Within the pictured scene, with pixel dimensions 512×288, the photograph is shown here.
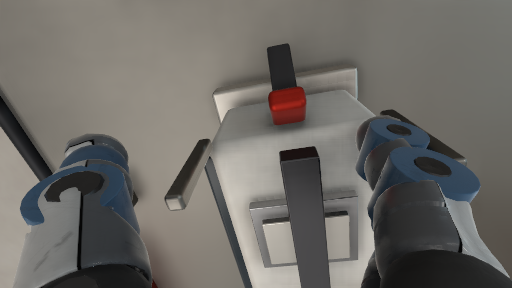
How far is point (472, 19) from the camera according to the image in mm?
199

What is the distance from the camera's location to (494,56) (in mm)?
210

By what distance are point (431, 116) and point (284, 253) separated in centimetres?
20.0

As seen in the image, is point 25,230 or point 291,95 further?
point 25,230

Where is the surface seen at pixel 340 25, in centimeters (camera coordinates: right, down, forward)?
(7.3, -10.2, 20.5)

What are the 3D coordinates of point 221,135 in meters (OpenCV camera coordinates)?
(-0.023, -0.006, 0.159)

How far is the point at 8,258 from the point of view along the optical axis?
1.72 m

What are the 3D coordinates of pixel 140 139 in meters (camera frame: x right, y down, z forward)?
(-0.129, -0.005, 0.264)

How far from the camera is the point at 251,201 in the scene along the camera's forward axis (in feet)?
0.53

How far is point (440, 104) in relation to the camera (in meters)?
0.23

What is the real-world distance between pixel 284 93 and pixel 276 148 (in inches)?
1.29

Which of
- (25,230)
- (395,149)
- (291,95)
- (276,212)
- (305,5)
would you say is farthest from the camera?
(25,230)

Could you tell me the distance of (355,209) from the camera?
0.500ft

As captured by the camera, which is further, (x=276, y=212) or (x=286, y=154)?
(x=276, y=212)

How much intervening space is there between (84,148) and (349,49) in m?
0.21

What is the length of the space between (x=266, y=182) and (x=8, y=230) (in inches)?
89.10

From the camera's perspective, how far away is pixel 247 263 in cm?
19.2

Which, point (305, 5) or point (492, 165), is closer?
point (305, 5)

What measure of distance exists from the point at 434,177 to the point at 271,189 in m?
0.10

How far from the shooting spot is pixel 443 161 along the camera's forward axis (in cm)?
7.3

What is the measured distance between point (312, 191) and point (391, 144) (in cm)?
3.6

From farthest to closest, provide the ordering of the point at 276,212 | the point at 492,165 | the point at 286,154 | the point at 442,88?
the point at 492,165 → the point at 442,88 → the point at 276,212 → the point at 286,154

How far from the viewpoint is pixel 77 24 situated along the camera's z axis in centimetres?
21.4
